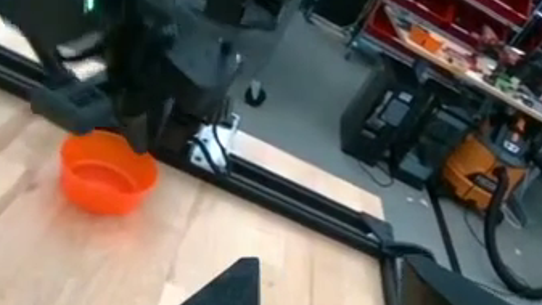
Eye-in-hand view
Query: the depth at the spot at (447,203) in m? No need to be exact. Just the number.
Result: 3.0
Query: How far are the spot at (111,267) and the spot at (439,220) from each other in m? No need to be exact. Just the number.
Result: 2.5
Query: Ranking the spot at (423,251) and the spot at (111,267) by distance from the camera, which comes out farther?
Result: spot at (423,251)
Query: What's the distance from my viewpoint to the spot at (439,220) in m? No need to be exact. Just the number.
Result: 2.8
Query: How far is the spot at (492,21) beyond the spot at (476,180) as seen from the camera in m? No need to be exact. Just the number.
Result: 1.0
